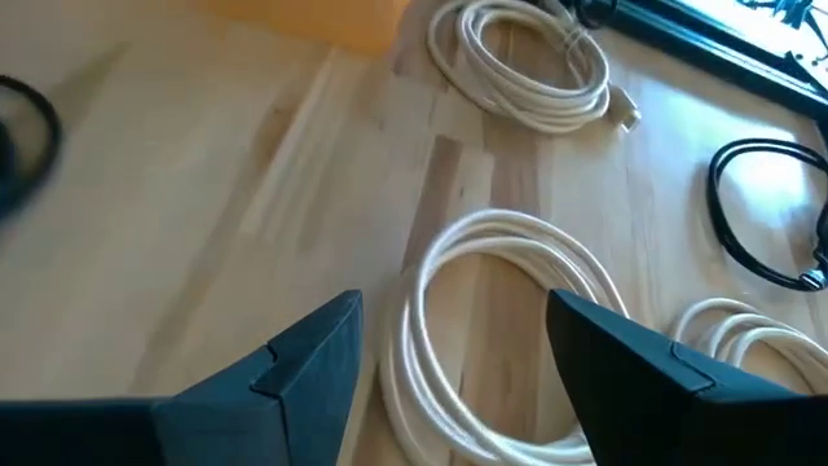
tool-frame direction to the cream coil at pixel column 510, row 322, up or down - down
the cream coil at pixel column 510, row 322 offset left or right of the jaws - right: 4 centimeters
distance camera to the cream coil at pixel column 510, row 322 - 24 centimeters
